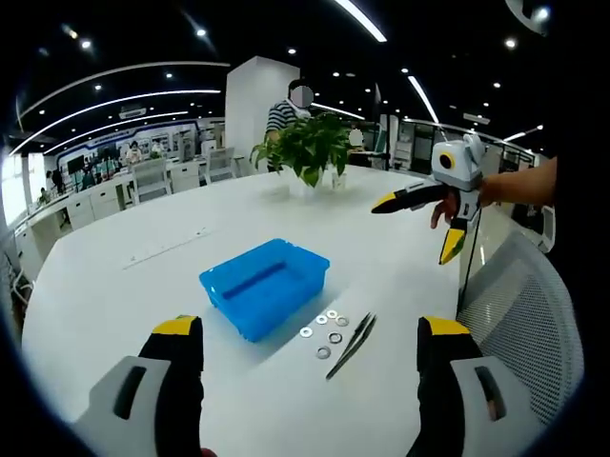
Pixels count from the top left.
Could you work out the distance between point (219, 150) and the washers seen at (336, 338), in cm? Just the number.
289.5
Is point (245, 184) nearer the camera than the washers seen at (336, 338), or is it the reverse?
washers seen at (336, 338)
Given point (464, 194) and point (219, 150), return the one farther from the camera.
point (219, 150)
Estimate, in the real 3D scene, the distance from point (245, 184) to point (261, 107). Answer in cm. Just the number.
255.5
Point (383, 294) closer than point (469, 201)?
No.
